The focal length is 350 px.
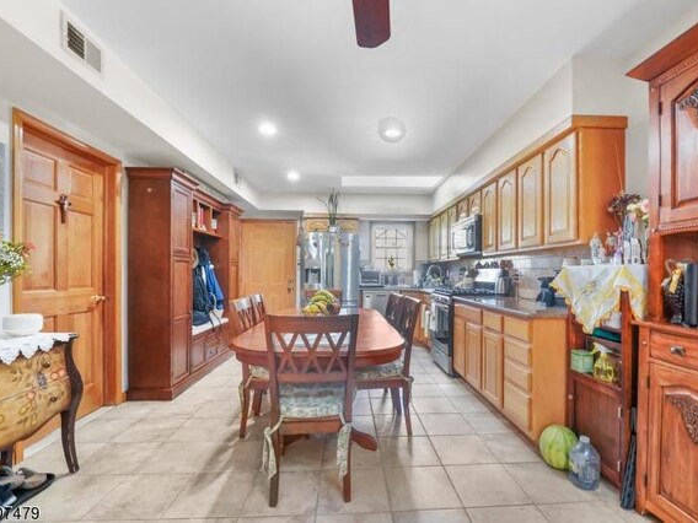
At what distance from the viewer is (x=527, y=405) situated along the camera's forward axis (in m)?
2.21

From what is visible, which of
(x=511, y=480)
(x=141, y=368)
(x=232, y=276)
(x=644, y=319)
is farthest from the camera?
(x=232, y=276)

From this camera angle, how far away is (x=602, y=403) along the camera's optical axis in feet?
6.08

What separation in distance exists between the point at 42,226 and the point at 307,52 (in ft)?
6.95

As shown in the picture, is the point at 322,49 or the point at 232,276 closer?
the point at 322,49

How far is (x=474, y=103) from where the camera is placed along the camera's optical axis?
2782mm

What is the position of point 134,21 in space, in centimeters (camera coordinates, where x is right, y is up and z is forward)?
(-113, 127, 191)

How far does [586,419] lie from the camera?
1985mm

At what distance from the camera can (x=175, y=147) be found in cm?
301

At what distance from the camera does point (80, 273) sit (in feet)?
9.25

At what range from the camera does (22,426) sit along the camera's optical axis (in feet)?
5.71

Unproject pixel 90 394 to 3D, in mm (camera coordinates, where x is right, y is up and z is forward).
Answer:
(-2047, -1059, 2890)

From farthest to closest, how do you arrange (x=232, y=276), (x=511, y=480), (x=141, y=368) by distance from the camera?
(x=232, y=276)
(x=141, y=368)
(x=511, y=480)

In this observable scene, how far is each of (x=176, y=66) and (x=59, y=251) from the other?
155 cm

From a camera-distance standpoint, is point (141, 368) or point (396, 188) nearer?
point (141, 368)

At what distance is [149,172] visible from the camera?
10.4 feet

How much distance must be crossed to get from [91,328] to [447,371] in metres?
3.30

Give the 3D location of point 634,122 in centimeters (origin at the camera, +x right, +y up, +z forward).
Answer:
(185, 90, 217)

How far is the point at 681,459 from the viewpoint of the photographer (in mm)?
1371

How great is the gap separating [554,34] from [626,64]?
645mm

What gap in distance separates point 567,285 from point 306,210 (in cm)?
456

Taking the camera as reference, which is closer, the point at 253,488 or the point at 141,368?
the point at 253,488

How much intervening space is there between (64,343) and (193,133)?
2147 millimetres
